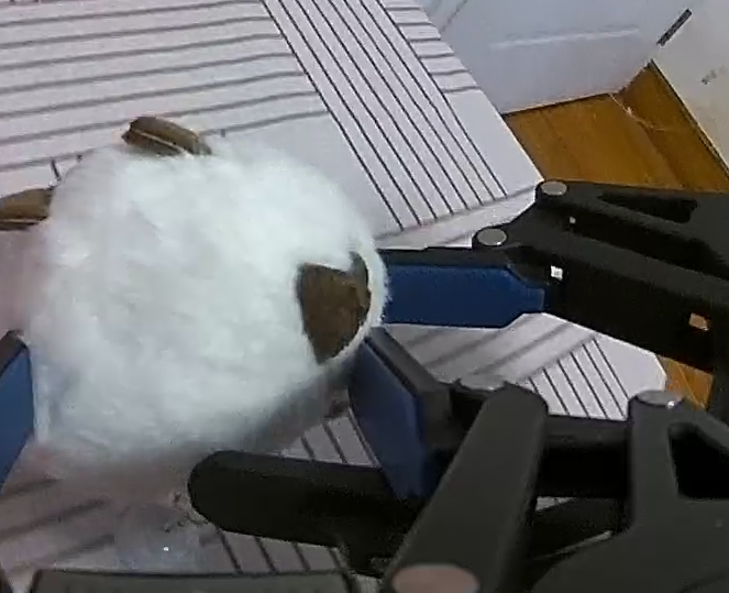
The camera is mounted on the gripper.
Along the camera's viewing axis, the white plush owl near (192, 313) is 13.9 centimeters out.
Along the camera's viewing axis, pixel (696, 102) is 169.3 centimeters out.
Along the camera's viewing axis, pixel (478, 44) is 118.0 centimeters out.
